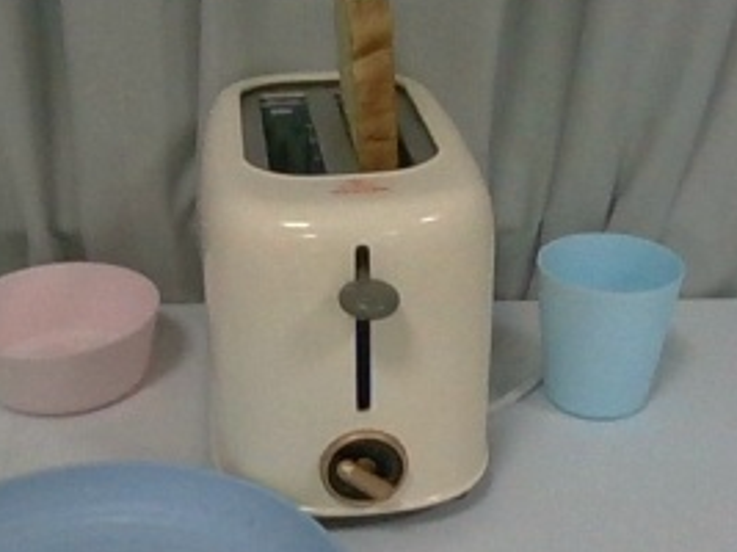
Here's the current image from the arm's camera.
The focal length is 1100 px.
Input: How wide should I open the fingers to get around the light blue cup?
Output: 6.5 cm
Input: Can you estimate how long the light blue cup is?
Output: 10.4 cm
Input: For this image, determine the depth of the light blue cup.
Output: 56.6 cm
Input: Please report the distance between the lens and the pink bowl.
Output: 67.5 cm
